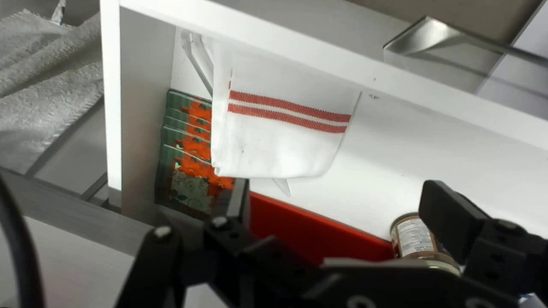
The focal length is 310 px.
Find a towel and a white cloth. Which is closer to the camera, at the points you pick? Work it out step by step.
Towel: pixel (50, 51), depth ≈ 51.8 cm
White cloth: pixel (284, 108), depth ≈ 36.3 cm
Comparison: 36.3 < 51.8
Answer: white cloth
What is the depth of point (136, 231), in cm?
32.2
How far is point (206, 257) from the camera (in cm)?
11.1
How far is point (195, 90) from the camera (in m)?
0.394
